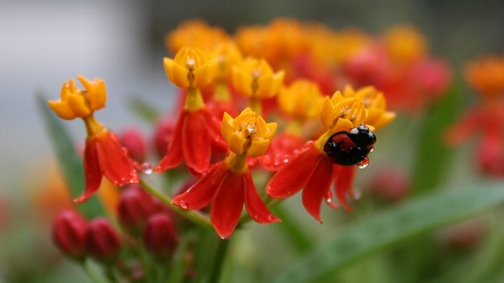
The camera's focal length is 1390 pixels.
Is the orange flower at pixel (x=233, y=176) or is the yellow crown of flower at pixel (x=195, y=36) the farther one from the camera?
the yellow crown of flower

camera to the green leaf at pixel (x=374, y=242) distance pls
about 18.7 centimetres

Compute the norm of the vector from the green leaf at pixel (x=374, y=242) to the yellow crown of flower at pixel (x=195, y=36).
about 4.0 centimetres

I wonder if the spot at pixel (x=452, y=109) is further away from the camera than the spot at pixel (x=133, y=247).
yes

